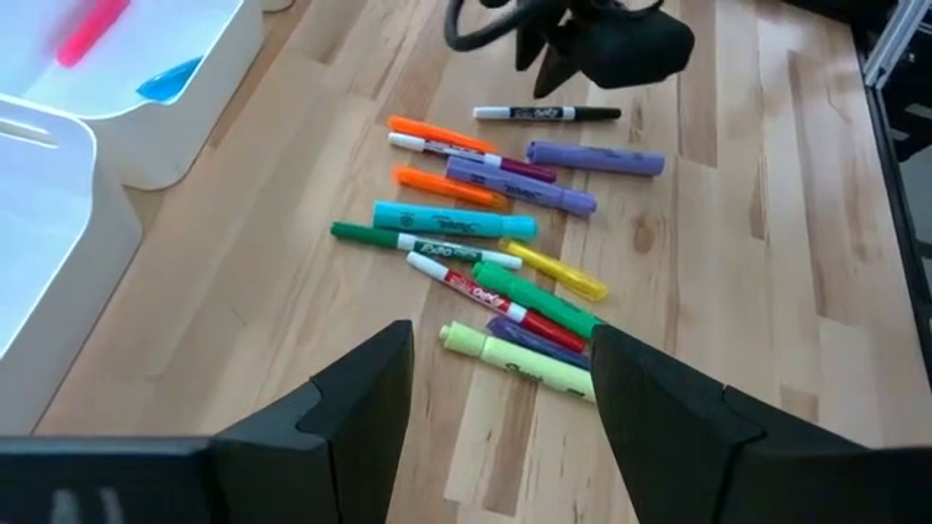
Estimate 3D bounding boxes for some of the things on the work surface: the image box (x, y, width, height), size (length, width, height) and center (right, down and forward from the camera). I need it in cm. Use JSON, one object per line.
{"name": "purple highlighter", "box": [526, 141, 140, 35], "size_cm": [12.1, 1.6, 1.6], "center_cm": [10.8, -8.5, 39.7]}

